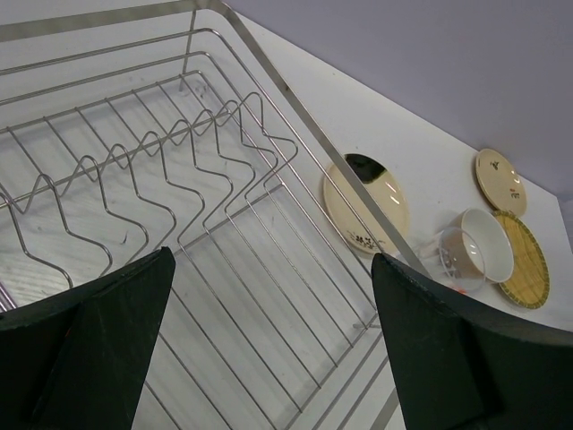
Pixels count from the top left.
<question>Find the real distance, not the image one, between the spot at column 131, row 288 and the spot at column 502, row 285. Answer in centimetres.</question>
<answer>62.0 centimetres or so.</answer>
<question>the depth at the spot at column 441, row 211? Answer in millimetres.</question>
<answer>Somewhere near 593 millimetres.</answer>
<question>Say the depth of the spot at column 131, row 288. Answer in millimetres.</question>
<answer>Its depth is about 110 millimetres.</answer>
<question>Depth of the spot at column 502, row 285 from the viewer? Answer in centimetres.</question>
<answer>About 57.0 centimetres.</answer>
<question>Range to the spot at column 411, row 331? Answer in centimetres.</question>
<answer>It's 10.4 centimetres away.</answer>
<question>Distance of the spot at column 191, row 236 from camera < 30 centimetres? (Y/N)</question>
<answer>N</answer>
